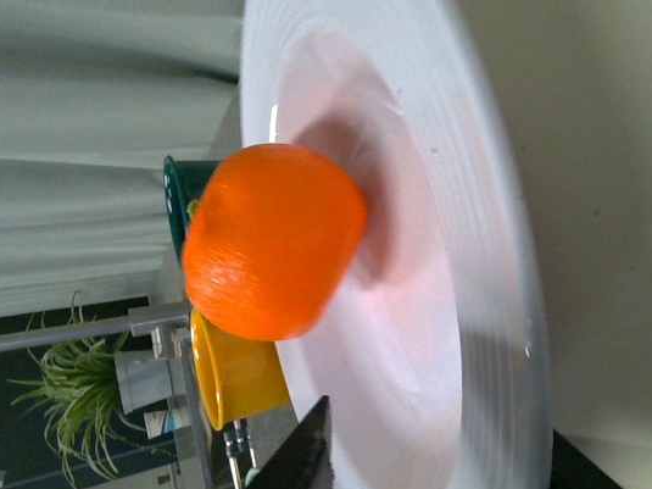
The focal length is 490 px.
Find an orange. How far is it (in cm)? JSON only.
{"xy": [276, 228], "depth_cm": 15.6}
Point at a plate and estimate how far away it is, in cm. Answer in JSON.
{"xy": [428, 353], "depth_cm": 17.4}
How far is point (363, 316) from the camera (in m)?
0.215
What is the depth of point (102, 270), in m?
1.052
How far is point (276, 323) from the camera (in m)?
0.167
